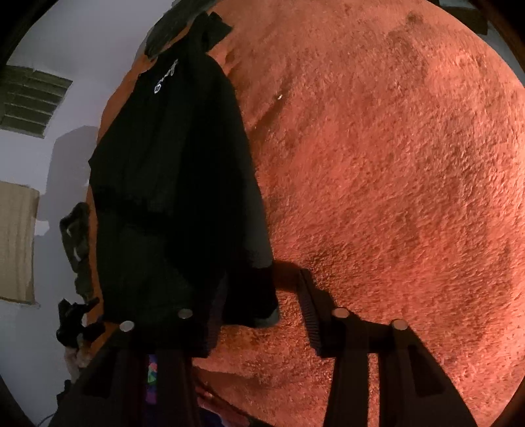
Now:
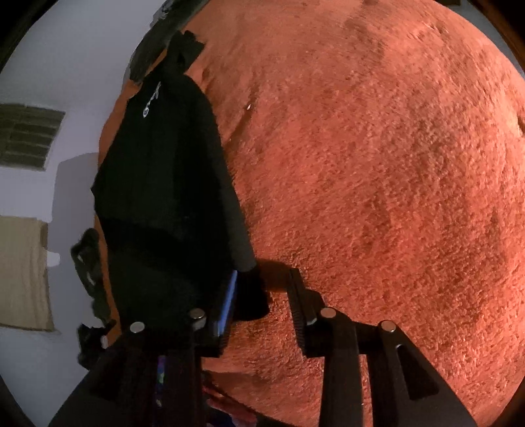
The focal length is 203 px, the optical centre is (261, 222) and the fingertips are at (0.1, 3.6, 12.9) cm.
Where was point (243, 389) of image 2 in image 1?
[236, 390]
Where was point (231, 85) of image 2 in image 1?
[260, 73]
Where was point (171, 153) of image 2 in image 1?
[184, 134]
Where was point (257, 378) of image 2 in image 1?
[254, 382]
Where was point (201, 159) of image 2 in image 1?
[221, 144]
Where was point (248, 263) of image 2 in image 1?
[264, 261]
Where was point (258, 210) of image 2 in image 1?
[282, 207]
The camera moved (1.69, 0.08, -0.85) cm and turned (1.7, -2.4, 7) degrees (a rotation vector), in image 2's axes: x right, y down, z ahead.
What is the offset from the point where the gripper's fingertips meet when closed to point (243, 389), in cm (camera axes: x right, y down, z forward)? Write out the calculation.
Same point in image 1: (236, 390)
Lens distortion: too large to triangulate
Depth by eye ≈ 12.2 cm
Right of the camera ≈ -1.5 cm
Down from the camera ≈ 13.5 cm
From the fingertips = (right, down, depth) − fingertips = (-1.5, 13.5, 12.2) − (0.1, 3.6, 12.9) = (-1.6, 9.9, -0.7) cm
Between the fingers? no
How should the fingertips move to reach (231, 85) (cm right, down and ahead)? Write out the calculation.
Same point in image 1: (260, 73)
Lens distortion: too large to triangulate
Depth by eye ≈ 15.0 cm
Right of the camera ≈ -2.8 cm
Down from the camera ≈ -12.2 cm
From the fingertips = (right, down, depth) − fingertips = (-2.8, -12.2, 15.0) − (0.1, 3.6, 12.9) = (-2.9, -15.8, 2.1) cm
Between the fingers? no
